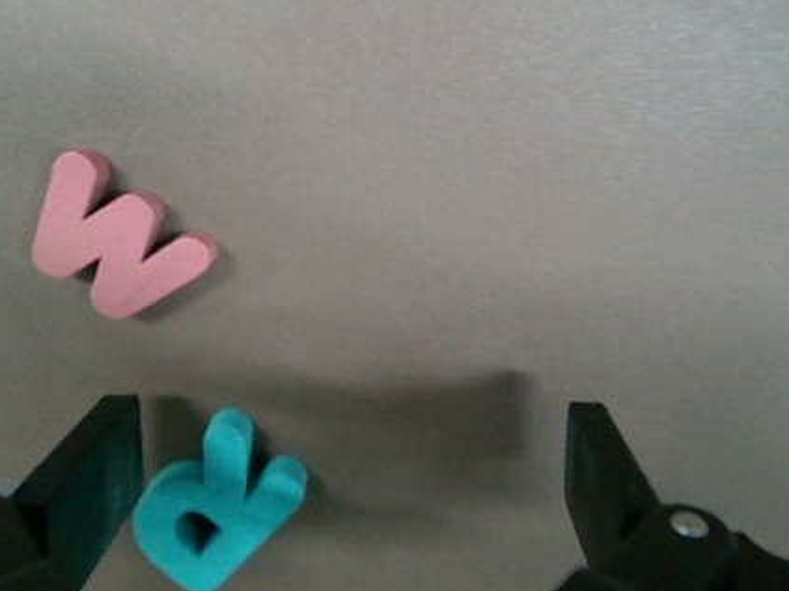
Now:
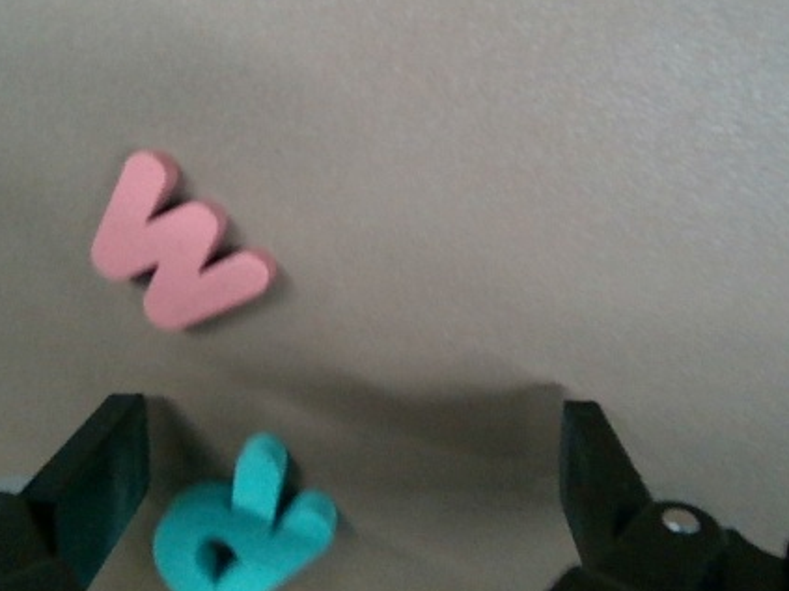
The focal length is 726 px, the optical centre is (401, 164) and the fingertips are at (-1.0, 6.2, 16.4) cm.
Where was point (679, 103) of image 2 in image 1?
[582, 42]
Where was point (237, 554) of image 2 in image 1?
[217, 524]
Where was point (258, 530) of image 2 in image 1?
[233, 499]
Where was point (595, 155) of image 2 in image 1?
[510, 101]
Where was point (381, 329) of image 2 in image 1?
[326, 293]
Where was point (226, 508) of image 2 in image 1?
[200, 482]
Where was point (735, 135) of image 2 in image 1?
[639, 66]
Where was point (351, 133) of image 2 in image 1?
[273, 109]
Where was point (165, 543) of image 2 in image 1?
[145, 523]
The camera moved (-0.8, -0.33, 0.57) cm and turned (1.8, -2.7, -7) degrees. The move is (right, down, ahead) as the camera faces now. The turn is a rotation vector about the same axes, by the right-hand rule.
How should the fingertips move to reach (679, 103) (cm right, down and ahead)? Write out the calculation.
Same point in image 1: (582, 42)
Lens distortion: small
With the camera's turn undone = (582, 42) rotated by (-1.8, 2.7, 7) degrees = (630, 89)
Parallax in x = 630 - 679 = -49 px
Pixels from centre = 630 - 401 = 229 px
Depth = (focal length * move right - pixels from centre * move ahead) / parallax = (726 * (-0.8) - 229 * 0.57) / (-49) = (-580.8 - 130.53) / (-49) = -711.33 / (-49) = 14.5 cm
Right of the camera = (x - centre x) * depth / focal length = (679 - 401) * 14.5 / 726 = 5.6 cm
Down from the camera = (y - centre y) * depth / focal length = (103 - 164) * 14.5 / 726 = -1.2 cm
From the fingertips = (right, down, depth) - fingertips = (5.6, -1.2, 14.5) - (-1.0, 6.2, 16.4) = (6.6, -7.4, -1.9) cm
If I closed now, would that point be between the fingertips? no
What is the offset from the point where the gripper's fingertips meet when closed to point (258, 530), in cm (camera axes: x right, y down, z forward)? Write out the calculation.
Same point in image 1: (233, 499)
Lens distortion: small
With the camera's turn undone = (233, 499) rotated by (-1.8, 2.7, 7) degrees = (226, 502)
Parallax in x = 226 - 258 = -32 px
Pixels from centre = 226 - 401 = -175 px
Depth = (focal length * move right - pixels from centre * move ahead) / parallax = (726 * (-0.8) - (-175) * 0.57) / (-32) = (-580.8 - (-99.75)) / (-32) = -481.05 / (-32) = 15.0 cm
Right of the camera = (x - centre x) * depth / focal length = (258 - 401) * 15.0 / 726 = -3.0 cm
Down from the camera = (y - centre y) * depth / focal length = (530 - 164) * 15.0 / 726 = 7.6 cm
From the fingertips = (right, down, depth) - fingertips = (-3.0, 7.6, 15.0) - (-1.0, 6.2, 16.4) = (-2.0, 1.4, -1.4) cm
If I closed now, would that point be between the fingertips? maybe
